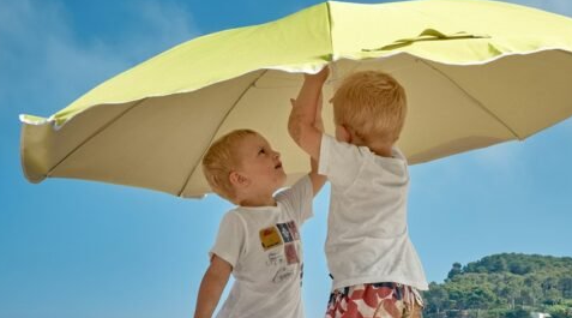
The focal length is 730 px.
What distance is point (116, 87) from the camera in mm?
3163

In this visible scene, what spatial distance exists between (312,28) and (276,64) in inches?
15.6

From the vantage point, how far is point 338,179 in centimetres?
285

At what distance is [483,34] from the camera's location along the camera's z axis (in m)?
2.78

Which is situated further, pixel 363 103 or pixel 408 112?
pixel 408 112

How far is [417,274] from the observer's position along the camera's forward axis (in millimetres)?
2880

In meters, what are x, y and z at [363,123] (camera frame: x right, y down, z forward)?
(0.32, -0.14, 2.96)

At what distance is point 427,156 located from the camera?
4.40m

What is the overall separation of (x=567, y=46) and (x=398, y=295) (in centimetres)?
112

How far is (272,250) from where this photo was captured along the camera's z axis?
3.27 metres

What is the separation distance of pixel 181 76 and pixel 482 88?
1881 millimetres

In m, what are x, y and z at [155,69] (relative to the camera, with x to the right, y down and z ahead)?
(-0.57, -0.39, 3.28)

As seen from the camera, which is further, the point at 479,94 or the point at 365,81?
the point at 479,94

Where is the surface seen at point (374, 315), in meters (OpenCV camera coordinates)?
(0.33, 0.58, 2.71)

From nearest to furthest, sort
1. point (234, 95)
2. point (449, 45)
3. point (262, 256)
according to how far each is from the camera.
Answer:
point (449, 45) → point (262, 256) → point (234, 95)

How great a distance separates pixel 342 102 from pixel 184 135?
4.19 feet

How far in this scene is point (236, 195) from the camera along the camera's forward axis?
345cm

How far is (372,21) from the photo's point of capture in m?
2.96

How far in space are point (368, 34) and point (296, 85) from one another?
1.14 meters

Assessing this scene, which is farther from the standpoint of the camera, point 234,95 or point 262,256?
point 234,95

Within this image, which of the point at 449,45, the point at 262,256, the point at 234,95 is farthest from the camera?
the point at 234,95

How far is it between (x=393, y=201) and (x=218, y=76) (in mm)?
869

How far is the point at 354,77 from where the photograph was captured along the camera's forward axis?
2.99 metres
